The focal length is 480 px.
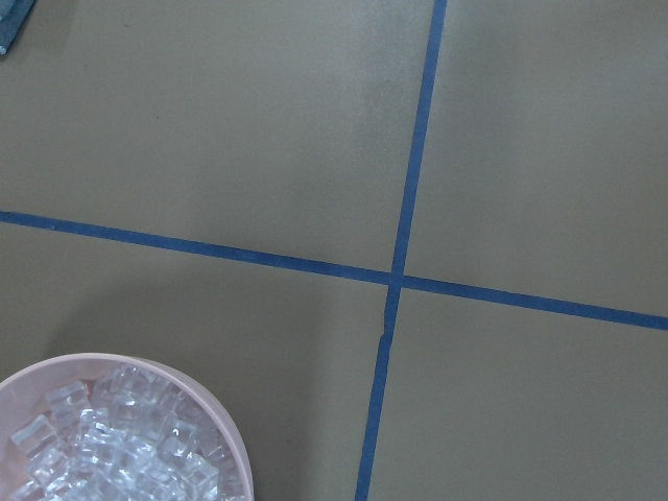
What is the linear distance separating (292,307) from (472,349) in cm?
14.6

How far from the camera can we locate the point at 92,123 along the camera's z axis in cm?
41.1

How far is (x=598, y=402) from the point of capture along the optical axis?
37.3 centimetres

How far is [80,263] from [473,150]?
13.29 inches

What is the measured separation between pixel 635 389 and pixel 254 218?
0.33 meters

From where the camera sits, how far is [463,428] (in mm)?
377

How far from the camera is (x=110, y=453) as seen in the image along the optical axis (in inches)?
13.02

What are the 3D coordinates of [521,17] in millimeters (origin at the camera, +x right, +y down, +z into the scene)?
(154, -192, 399)

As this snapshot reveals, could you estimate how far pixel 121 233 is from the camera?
40.3 centimetres

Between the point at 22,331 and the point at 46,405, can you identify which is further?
the point at 22,331

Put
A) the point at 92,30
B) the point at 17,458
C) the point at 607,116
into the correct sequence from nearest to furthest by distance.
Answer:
1. the point at 17,458
2. the point at 607,116
3. the point at 92,30

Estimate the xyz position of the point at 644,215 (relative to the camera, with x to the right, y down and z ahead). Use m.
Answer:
(0.245, -0.026, 0.382)

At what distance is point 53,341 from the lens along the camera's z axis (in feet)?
1.31

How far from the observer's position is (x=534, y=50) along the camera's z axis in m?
0.40

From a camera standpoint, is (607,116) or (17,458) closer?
(17,458)

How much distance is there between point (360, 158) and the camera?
397 mm

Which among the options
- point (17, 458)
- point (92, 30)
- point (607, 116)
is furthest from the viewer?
point (92, 30)

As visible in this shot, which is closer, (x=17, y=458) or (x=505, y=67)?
(x=17, y=458)

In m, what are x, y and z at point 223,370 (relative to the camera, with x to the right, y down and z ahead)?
(-0.090, 0.098, 0.389)

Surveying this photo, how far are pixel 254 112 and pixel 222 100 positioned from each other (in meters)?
0.03

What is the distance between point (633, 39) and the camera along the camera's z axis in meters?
0.39

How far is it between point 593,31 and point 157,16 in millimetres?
367

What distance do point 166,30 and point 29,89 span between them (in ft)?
0.42
